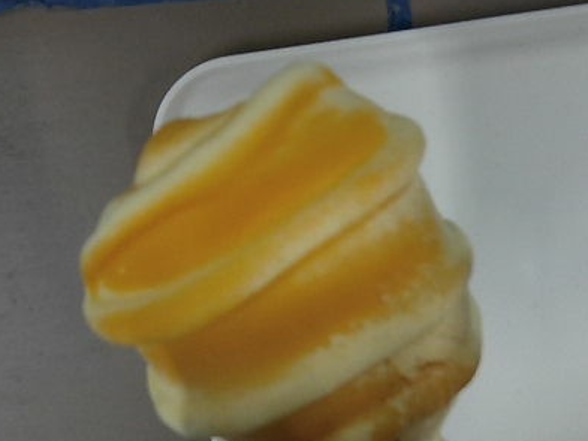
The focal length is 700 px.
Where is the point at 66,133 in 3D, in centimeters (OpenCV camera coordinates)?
(-9.3, -3.6, 28.5)

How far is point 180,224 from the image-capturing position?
11.1cm

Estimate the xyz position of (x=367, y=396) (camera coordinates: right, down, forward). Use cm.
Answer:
(1.2, 2.9, 11.3)

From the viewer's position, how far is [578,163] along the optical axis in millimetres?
298

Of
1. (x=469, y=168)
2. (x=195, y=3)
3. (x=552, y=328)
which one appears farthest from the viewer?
(x=552, y=328)

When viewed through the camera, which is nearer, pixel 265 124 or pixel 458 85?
pixel 265 124

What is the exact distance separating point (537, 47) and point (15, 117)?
214 mm

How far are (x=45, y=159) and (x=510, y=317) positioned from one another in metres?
0.214

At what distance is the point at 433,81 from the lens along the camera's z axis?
28.5 centimetres

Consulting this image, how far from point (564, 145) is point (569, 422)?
5.20 inches

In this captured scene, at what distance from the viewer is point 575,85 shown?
0.949ft

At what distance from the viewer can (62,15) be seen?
0.895 feet

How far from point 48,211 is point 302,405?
0.697ft

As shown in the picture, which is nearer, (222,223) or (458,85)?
(222,223)

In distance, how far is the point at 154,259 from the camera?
0.111 meters

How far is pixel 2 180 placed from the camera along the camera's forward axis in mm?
288

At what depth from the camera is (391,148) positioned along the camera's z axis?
0.111m

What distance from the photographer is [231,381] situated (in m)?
0.109

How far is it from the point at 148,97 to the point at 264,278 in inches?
7.64

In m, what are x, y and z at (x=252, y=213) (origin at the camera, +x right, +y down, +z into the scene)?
(-0.007, -0.001, 0.108)

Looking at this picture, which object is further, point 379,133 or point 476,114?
point 476,114

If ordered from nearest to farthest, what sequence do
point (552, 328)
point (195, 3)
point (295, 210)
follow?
point (295, 210) → point (195, 3) → point (552, 328)
